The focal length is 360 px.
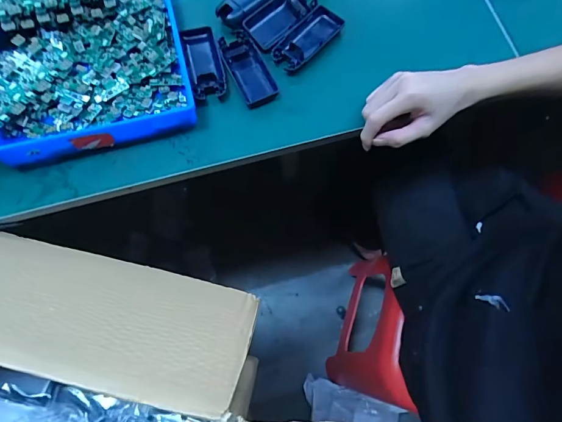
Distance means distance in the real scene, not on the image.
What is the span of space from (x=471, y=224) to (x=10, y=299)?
590 mm

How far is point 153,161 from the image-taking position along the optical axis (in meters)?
0.44

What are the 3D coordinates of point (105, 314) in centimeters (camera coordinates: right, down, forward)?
(-15.0, 8.9, 31.1)

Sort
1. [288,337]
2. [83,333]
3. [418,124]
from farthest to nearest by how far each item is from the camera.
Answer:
[288,337] > [418,124] > [83,333]

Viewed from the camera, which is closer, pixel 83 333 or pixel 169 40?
pixel 83 333

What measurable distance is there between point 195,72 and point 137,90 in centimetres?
7.3

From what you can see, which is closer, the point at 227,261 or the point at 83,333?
the point at 83,333

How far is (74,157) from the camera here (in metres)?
0.42

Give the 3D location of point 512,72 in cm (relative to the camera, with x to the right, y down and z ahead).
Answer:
(26.3, -15.7, 41.3)

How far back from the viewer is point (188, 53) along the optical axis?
45.3 centimetres

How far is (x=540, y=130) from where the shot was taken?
51.1cm

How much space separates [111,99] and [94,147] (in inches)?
2.36

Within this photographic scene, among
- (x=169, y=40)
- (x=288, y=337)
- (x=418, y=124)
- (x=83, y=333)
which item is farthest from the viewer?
(x=288, y=337)

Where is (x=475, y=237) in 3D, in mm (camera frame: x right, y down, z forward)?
(294, 40, 549)

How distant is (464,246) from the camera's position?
1.778 ft

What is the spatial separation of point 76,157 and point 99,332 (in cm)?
23.2

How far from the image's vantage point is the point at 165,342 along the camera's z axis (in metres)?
0.29

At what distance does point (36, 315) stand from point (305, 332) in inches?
35.67

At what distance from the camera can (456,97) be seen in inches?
15.98

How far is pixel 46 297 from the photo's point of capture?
321mm

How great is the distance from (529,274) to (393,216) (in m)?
0.19

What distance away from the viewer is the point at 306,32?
1.541ft
